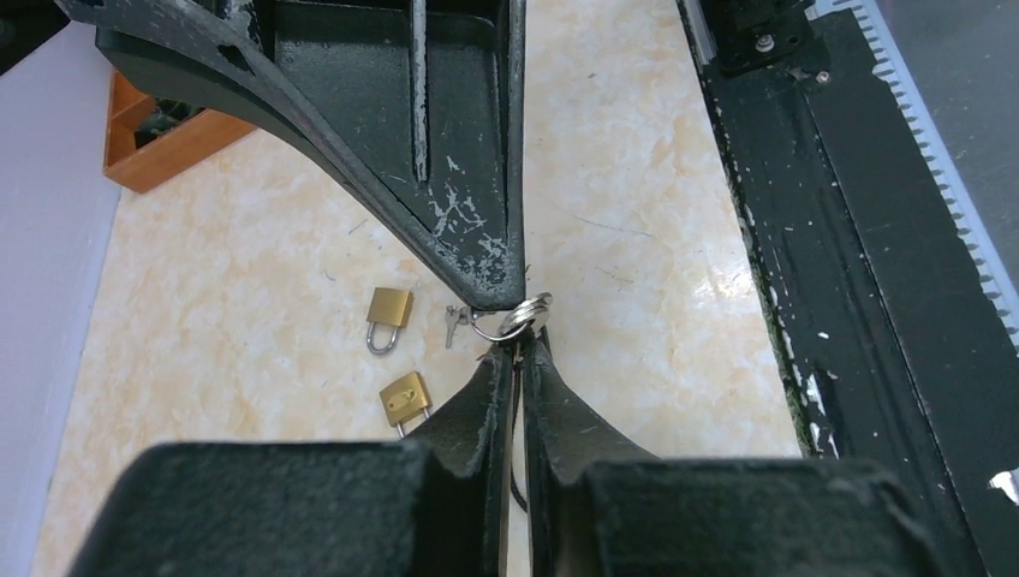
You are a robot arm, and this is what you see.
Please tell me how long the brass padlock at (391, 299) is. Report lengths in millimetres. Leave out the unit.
58
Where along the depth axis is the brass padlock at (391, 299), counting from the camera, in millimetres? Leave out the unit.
446
